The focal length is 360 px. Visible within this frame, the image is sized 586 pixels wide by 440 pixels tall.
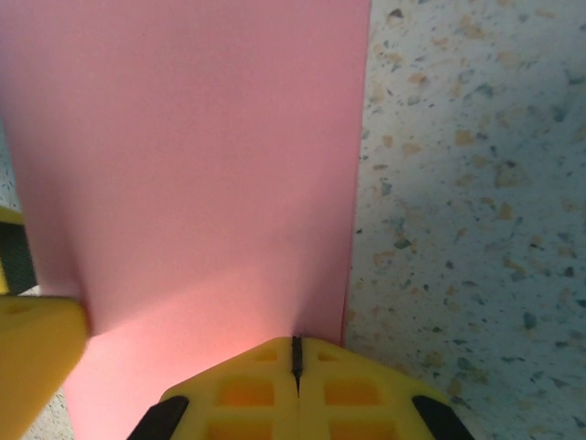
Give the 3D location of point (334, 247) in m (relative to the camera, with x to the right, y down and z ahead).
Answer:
(0.009, 0.005, 0.080)

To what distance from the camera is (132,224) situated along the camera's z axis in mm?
102

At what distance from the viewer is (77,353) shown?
0.319 feet

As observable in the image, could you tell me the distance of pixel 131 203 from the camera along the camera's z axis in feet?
0.33

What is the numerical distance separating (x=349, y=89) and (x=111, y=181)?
0.235 ft

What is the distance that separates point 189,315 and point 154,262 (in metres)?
0.02

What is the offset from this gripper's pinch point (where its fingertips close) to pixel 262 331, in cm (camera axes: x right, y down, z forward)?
(-1.0, -0.6, 0.2)

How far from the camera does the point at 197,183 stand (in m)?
0.09

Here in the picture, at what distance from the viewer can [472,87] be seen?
60 millimetres

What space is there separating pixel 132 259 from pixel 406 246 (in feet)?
0.26

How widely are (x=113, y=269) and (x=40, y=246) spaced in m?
0.04

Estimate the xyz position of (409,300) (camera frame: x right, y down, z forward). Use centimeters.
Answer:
(2.4, 1.6, 7.6)

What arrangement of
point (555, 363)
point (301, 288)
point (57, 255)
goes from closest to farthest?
point (555, 363) → point (301, 288) → point (57, 255)

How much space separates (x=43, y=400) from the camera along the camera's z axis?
0.08m

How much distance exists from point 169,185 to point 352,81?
0.05m

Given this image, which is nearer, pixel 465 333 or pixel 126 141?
pixel 465 333

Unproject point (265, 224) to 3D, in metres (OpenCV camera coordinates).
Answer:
(-0.007, 0.000, 0.085)

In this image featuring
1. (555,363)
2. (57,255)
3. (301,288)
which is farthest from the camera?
(57,255)

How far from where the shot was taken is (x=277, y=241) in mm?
85

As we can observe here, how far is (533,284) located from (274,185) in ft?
0.18

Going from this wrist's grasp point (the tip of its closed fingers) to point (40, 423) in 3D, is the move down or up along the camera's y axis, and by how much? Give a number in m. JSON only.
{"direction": "down", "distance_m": 0.084}

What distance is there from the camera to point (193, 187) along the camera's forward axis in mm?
90

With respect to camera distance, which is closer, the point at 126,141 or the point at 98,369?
the point at 126,141

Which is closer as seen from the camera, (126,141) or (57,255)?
(126,141)

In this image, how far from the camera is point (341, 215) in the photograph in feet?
0.26

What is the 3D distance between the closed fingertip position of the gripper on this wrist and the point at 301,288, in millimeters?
20

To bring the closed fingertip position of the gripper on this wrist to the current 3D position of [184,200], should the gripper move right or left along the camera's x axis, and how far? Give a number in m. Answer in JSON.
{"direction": "left", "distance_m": 0.030}
